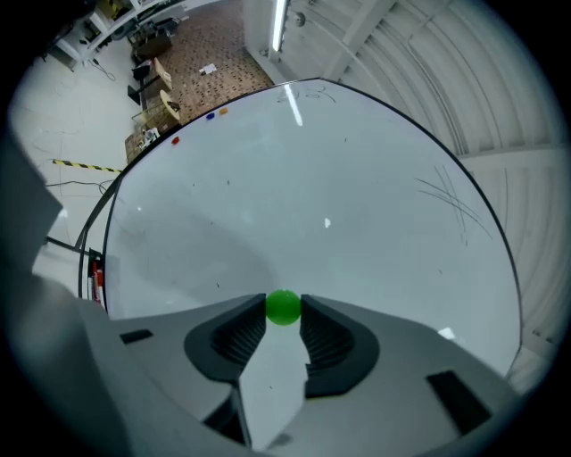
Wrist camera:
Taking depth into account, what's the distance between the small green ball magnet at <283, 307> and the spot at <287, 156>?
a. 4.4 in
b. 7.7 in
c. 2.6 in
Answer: b
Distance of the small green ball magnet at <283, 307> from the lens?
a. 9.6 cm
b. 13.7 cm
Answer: a
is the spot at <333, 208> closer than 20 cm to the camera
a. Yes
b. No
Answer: a
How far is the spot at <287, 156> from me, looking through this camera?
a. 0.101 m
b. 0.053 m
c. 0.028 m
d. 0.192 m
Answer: d
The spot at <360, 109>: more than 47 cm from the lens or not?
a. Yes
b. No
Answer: b
